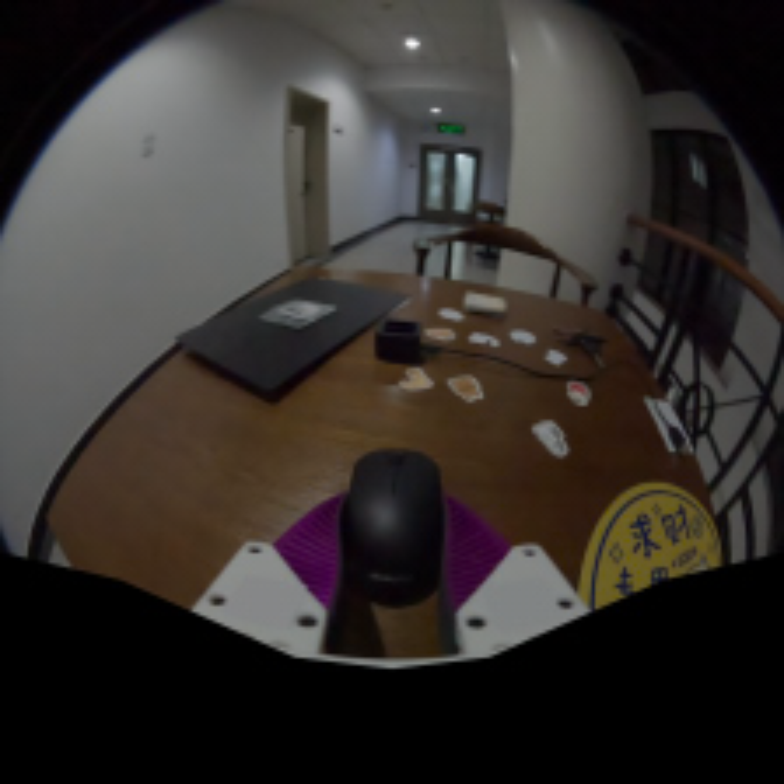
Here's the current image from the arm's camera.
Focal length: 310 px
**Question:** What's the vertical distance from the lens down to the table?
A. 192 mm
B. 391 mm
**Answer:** A

